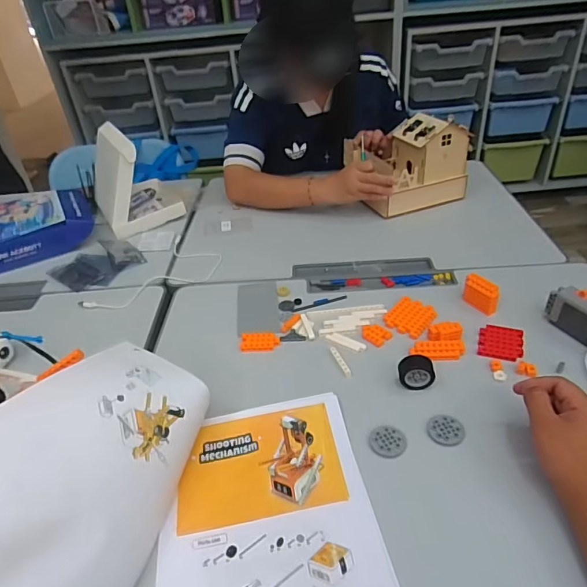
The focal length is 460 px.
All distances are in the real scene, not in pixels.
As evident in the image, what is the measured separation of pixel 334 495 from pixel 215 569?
0.441 ft

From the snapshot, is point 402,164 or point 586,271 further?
point 402,164

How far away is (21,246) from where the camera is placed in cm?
88.3

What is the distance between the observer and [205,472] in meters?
0.506

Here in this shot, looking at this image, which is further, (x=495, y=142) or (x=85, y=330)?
(x=495, y=142)

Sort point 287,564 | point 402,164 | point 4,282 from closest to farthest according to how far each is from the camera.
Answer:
1. point 287,564
2. point 4,282
3. point 402,164

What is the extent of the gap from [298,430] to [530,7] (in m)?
1.975

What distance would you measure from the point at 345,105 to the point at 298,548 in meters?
0.937

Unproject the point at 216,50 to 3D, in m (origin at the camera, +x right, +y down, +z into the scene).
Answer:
(-0.312, -0.982, 1.859)

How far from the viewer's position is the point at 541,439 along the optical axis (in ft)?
1.480

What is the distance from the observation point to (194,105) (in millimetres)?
1993

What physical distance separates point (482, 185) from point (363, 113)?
0.334m

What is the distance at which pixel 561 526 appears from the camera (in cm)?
43.4

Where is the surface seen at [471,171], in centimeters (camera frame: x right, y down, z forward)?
(39.7, -27.1, 102.3)

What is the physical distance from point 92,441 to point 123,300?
0.383 m

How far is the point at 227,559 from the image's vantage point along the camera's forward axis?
43.5 cm

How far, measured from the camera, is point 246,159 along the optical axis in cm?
104.5

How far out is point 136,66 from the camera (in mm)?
1908

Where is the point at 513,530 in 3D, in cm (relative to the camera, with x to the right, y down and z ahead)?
(22.2, 23.9, 46.4)

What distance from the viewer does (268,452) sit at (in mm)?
523

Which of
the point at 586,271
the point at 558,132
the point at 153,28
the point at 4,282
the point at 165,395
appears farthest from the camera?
the point at 558,132

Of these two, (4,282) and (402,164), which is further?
(402,164)

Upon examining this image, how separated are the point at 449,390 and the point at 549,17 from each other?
191.6 centimetres
